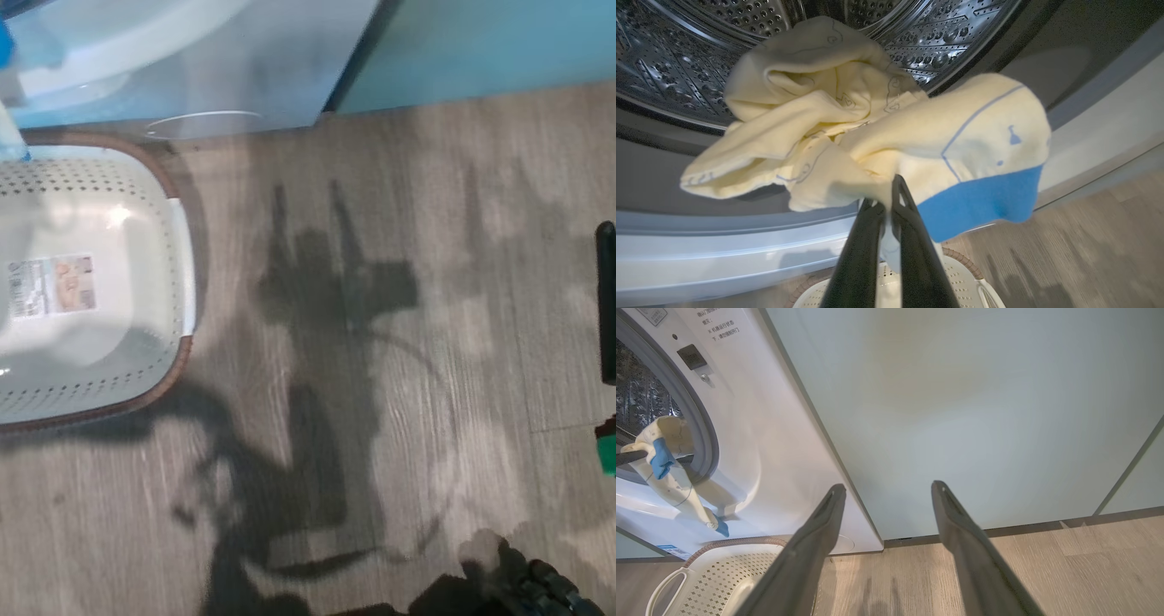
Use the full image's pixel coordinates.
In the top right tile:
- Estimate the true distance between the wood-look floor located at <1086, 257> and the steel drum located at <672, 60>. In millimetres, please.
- 851 millimetres
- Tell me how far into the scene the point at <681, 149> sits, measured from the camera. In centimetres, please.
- 15.8 centimetres
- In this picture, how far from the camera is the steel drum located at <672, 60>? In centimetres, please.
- 21.6 centimetres
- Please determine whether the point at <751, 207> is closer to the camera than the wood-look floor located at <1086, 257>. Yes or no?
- Yes
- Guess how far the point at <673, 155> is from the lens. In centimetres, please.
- 14.8 centimetres
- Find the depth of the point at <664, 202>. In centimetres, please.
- 12.5 centimetres
